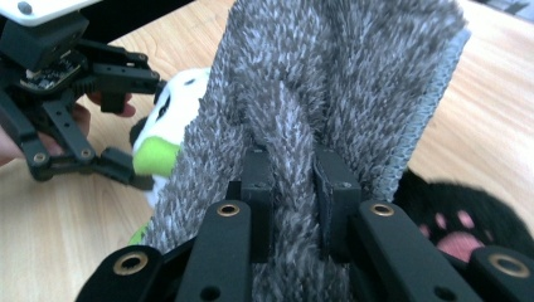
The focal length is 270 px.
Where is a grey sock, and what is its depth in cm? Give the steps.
Pixel: (328, 76)
Edges: (208, 85), (402, 173)
Size in pixels = sqrt((402 - 208)^2 + (173 - 85)^2) = 213 px
Real size ≈ 8.8 cm
Distance from the camera = focal length * real size / size in pixels = 270 * 8.8 / 213 = 11.2 cm
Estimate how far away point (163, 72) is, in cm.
35.8
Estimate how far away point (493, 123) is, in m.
0.24
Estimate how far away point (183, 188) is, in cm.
10.3
